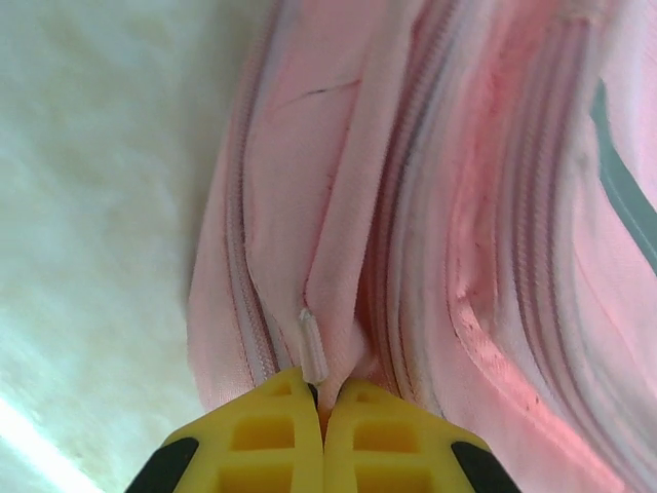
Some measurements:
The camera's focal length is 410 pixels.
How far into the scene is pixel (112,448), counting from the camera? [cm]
Pixel (112,448) has a depth from the camera of 16.6 centimetres.

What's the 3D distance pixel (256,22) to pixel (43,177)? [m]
The direct distance between pixel (256,22) and pixel (43,177) works out to 0.100 metres.

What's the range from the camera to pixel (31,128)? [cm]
The camera sees pixel (31,128) at a depth of 13.2 centimetres.

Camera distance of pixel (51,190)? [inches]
The distance from the camera to pixel (51,190) is 5.4 inches.

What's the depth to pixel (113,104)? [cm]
Pixel (113,104) is at a depth of 14.4 centimetres.

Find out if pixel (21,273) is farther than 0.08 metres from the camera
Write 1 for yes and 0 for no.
1

